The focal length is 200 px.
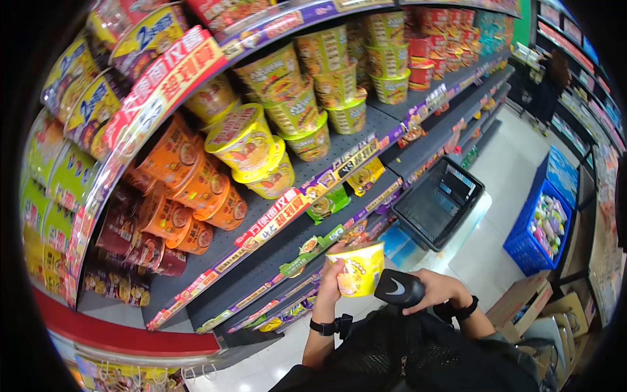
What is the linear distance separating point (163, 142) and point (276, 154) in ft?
0.819

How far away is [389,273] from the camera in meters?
0.381

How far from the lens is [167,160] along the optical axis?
27.6 centimetres

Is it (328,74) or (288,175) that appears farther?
(288,175)

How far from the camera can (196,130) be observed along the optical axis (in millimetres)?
434

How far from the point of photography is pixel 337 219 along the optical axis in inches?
30.08

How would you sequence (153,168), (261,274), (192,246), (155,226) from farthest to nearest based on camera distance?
(261,274) → (192,246) → (155,226) → (153,168)

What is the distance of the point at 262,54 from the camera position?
10.00 inches

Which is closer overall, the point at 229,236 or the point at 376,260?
the point at 376,260

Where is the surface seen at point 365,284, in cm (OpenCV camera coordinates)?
(8.6, 17.9, 40.8)

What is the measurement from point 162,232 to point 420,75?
88.6 centimetres

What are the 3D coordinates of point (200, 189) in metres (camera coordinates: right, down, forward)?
(-0.264, -0.027, 0.361)

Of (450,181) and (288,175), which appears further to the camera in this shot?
(450,181)

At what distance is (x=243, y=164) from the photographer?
38.4 centimetres

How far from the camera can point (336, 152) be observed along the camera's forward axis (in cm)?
53.1

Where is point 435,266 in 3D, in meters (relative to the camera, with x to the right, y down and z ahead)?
(0.590, 0.342, 0.923)

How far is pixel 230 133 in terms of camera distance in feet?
1.145

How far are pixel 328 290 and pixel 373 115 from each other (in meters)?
0.512

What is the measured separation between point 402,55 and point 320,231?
2.180 feet

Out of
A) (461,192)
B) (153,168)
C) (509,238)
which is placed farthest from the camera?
(509,238)

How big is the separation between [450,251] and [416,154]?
0.614 meters

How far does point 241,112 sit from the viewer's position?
38.5 cm

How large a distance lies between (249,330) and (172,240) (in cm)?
98.2
